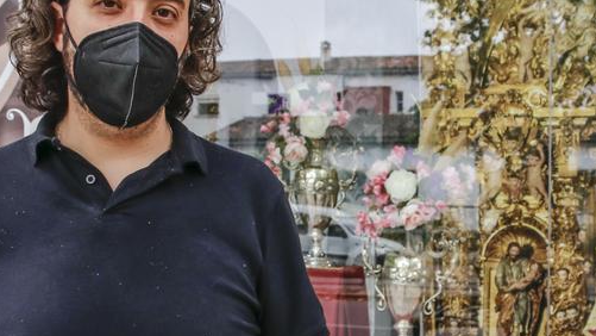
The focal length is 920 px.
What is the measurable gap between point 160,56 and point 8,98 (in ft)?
8.77

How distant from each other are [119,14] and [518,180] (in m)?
3.13

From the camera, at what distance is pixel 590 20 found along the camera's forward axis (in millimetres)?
4368

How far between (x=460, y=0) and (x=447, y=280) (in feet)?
4.50

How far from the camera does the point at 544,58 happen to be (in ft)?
14.3

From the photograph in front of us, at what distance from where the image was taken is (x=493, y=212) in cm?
428

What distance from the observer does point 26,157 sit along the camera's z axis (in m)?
1.46

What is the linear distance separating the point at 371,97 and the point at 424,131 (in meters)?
0.30

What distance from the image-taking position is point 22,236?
1380mm

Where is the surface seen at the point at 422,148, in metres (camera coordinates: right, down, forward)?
(0.60, -0.09, 4.37)

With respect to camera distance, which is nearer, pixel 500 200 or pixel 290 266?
pixel 290 266

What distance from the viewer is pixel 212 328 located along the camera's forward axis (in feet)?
4.37

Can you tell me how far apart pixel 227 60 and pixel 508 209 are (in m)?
1.50

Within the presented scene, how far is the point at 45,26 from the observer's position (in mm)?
1582

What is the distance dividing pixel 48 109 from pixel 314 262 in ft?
8.60

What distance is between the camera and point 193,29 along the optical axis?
1644 millimetres

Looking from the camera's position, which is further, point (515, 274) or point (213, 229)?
point (515, 274)

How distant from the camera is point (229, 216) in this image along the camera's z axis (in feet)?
4.65

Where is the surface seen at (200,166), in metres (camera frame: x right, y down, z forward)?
(-0.15, 0.00, 1.45)

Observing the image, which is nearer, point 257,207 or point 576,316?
point 257,207

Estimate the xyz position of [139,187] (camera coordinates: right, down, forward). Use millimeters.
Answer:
(-236, 31, 1412)
